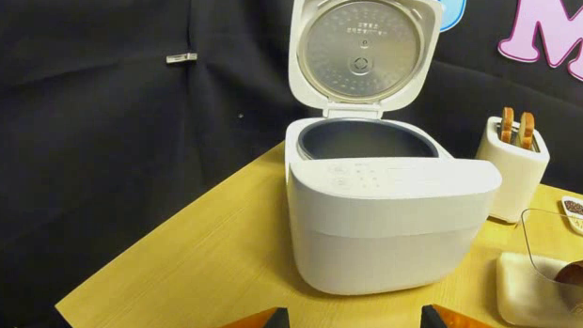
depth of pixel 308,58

44.9 cm

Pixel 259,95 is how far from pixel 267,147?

19.7 cm

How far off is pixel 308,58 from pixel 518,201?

45.8 cm

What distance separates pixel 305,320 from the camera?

30.3 cm

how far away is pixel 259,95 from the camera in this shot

87.9 cm

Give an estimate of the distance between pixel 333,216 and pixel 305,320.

16.2 cm

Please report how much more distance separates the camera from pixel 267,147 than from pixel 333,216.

72.6 cm

